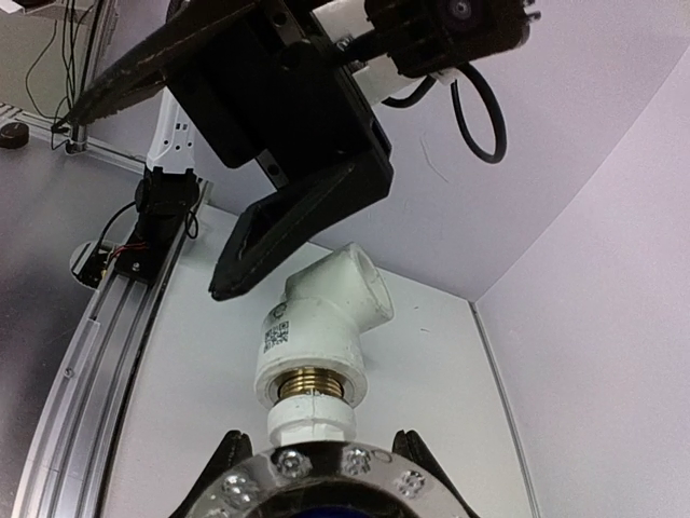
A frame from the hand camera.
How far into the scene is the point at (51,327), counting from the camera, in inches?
15.2 inches
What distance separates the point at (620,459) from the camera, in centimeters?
47.1 centimeters
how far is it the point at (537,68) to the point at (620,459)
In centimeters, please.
75.8 centimeters
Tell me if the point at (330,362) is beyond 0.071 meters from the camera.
Yes
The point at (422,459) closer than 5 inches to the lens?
Yes
